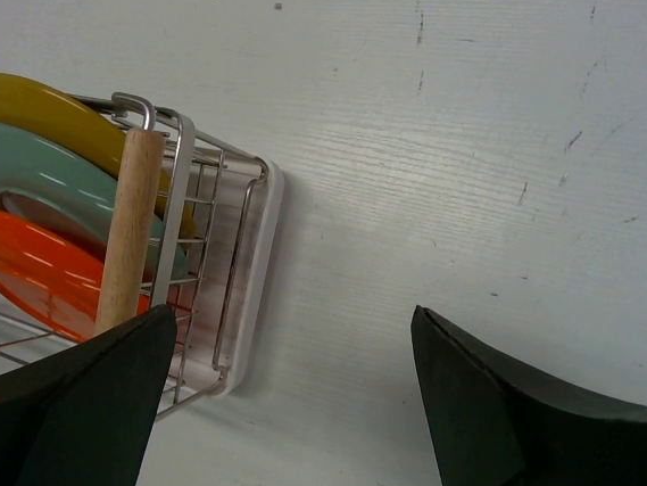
Splitting the photo down the middle, which half would be wrong to throw away if the wooden handle is needed, right or left?
1: right
2: left
2
Using clock directions with 12 straight ahead, is the wooden handle nearer 9 o'clock or 3 o'clock for someone behind the camera facing the same way?
1: 9 o'clock
2: 3 o'clock
1
To centre the yellow plate at (7, 99) by trimming the frame, which side should I trim, left or right?
1: right
2: left
1
